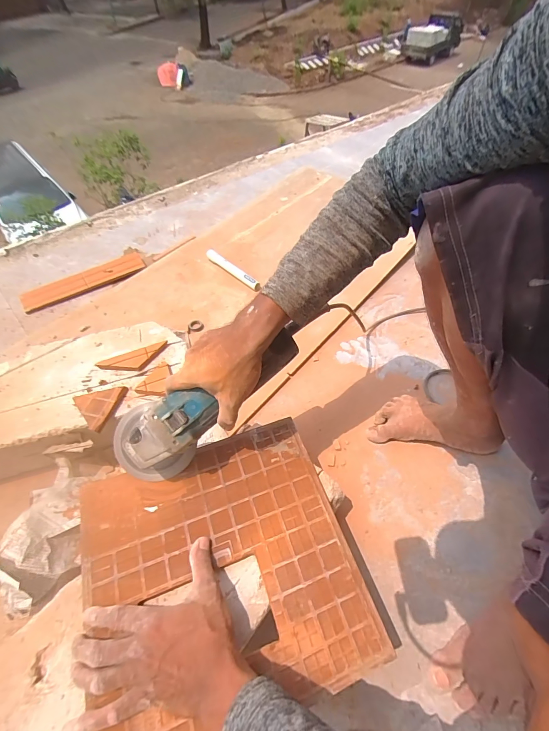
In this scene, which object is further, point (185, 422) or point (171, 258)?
point (171, 258)

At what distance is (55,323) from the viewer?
0.80 meters

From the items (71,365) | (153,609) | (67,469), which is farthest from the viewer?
(71,365)

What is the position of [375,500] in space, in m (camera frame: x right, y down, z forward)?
(0.168, 0.222, 0.532)

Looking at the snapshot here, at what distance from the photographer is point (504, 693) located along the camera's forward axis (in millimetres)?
374

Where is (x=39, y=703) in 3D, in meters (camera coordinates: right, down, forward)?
(-0.230, 0.333, 0.335)

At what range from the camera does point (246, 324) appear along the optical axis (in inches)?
13.86

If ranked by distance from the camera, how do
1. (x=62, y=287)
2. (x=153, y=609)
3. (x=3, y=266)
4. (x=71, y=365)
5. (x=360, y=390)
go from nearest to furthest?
(x=153, y=609)
(x=71, y=365)
(x=360, y=390)
(x=62, y=287)
(x=3, y=266)

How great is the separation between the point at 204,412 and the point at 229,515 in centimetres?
14.1

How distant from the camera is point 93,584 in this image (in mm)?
382

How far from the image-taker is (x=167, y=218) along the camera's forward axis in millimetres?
1093

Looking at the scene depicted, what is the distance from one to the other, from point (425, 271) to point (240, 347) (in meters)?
0.21

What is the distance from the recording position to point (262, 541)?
403 mm

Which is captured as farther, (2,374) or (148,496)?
(2,374)

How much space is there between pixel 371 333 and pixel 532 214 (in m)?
0.53

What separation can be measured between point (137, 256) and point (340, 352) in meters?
0.64

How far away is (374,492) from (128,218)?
47.01 inches

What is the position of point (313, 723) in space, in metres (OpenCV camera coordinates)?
(0.031, 0.276, 0.252)

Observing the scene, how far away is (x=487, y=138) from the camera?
223mm

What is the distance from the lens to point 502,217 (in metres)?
0.24

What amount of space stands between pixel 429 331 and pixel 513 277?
0.53 meters

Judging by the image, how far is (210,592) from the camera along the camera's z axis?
1.135ft

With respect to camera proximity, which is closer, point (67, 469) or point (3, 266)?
point (67, 469)
